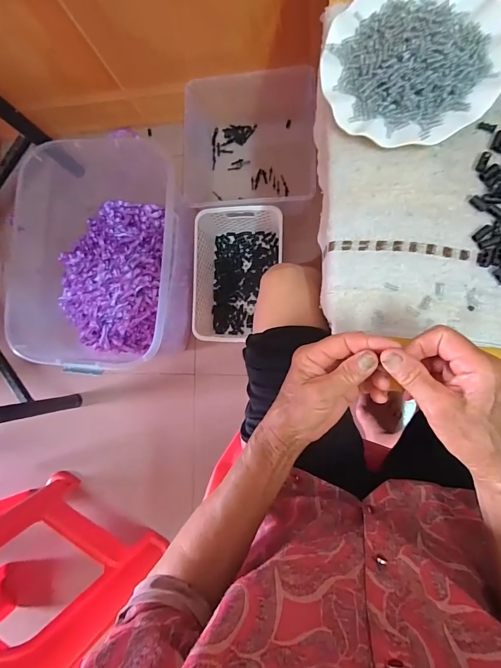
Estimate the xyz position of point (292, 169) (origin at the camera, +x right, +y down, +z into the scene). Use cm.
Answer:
(10.8, -41.9, 91.6)

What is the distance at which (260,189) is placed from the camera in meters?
0.931

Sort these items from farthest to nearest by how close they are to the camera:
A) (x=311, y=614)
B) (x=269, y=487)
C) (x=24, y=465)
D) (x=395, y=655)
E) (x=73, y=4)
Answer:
(x=24, y=465) → (x=73, y=4) → (x=269, y=487) → (x=311, y=614) → (x=395, y=655)

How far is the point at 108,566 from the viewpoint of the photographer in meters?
0.759

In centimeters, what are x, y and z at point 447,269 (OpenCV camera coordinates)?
(21.0, -6.8, 37.3)

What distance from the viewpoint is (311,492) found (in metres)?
0.423

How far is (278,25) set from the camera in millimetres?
684

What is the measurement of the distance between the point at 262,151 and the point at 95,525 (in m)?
1.020

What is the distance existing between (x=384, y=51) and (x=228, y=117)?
664 millimetres

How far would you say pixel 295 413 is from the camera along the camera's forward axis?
0.316 m

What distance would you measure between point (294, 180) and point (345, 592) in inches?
34.52

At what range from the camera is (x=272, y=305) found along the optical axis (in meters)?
0.480

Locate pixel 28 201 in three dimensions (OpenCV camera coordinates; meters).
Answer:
(-0.629, -0.374, 1.023)

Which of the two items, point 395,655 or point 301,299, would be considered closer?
point 395,655

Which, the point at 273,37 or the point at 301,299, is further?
the point at 273,37

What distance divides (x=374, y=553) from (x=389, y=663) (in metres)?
0.093

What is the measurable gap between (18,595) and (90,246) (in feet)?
3.090

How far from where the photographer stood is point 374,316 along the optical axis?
380mm

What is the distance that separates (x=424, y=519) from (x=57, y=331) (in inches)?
43.36

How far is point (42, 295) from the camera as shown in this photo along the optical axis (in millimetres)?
1071

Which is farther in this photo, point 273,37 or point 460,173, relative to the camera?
point 273,37

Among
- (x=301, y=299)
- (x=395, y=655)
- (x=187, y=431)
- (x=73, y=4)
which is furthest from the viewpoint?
(x=187, y=431)

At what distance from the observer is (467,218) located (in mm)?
372
